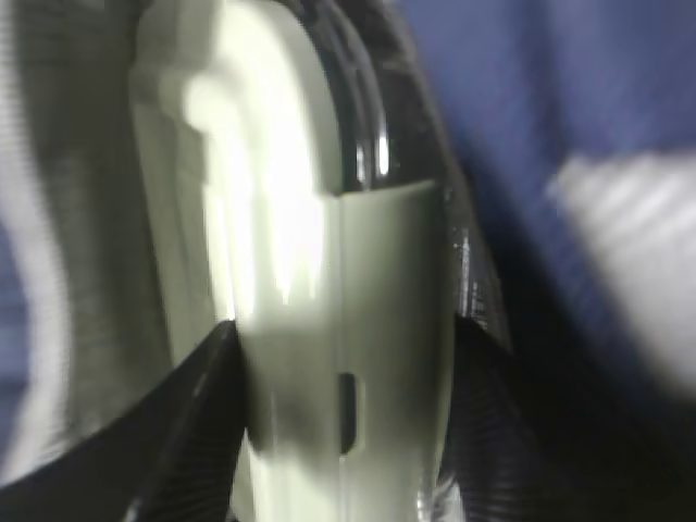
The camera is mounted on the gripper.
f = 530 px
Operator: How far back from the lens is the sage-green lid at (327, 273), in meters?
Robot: Somewhere near 0.083 meters.
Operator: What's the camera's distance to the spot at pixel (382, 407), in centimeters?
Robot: It's about 9.0 centimeters away.
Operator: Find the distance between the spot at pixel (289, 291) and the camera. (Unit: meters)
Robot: Estimated at 0.087 meters.
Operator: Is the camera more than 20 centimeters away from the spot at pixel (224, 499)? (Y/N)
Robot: N
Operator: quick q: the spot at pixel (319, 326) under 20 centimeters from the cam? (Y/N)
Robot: Y
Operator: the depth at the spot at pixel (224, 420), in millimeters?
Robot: Close to 97 millimeters.
